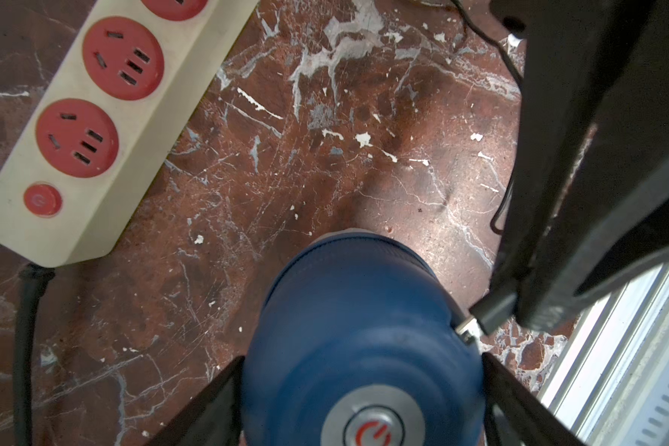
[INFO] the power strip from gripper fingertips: 168 millimetres
